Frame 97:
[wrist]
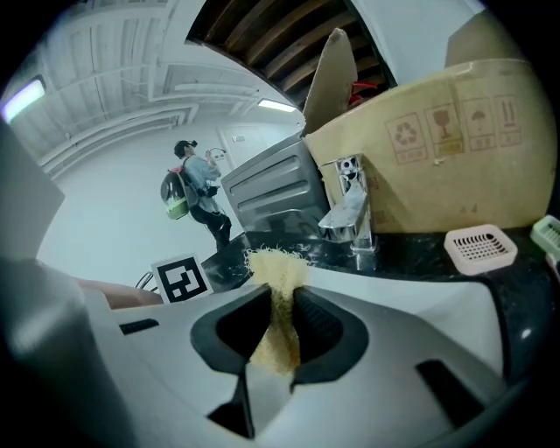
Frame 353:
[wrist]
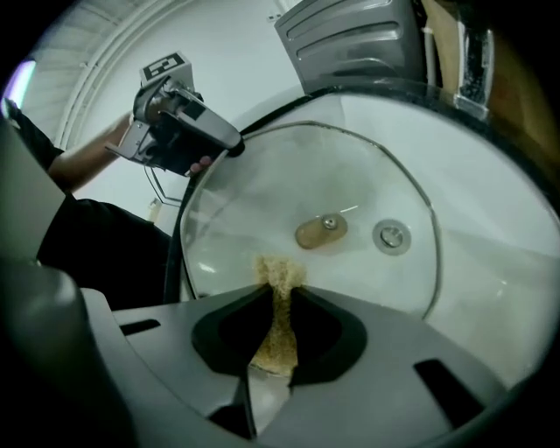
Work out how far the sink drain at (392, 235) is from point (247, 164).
They're about 10.5 in apart.
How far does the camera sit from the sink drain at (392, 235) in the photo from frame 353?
Its depth is about 6.4 in.
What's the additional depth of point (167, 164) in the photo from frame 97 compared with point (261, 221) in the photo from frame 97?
Depth difference is 33.5 in.
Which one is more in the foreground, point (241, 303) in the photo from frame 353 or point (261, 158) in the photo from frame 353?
Closer: point (241, 303) in the photo from frame 353
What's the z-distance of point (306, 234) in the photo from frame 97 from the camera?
That's 14.7 in.
